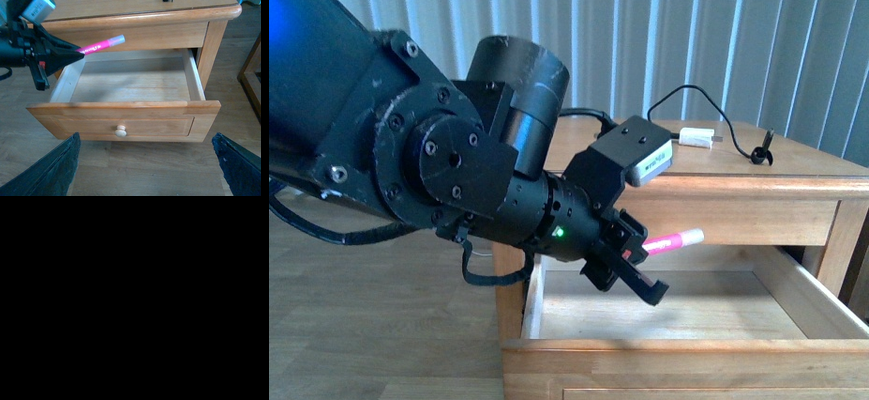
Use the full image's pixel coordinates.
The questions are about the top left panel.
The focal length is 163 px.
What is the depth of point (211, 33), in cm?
34.9
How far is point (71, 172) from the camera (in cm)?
8.8
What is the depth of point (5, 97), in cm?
97.0
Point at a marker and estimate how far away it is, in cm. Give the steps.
Location: (102, 44)
Edges: (81, 52), (124, 38)
Size in the image = √((124 − 81)² + (52 − 38)²) = 45 px
Physical size ≈ 8.3 cm
Depth = focal length × physical size / size in the image = 163 × 8.3 / 45 = 30.1 cm
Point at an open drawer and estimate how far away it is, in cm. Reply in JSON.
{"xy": [122, 114], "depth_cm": 31.5}
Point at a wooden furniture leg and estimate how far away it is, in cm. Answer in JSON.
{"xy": [248, 77], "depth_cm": 74.2}
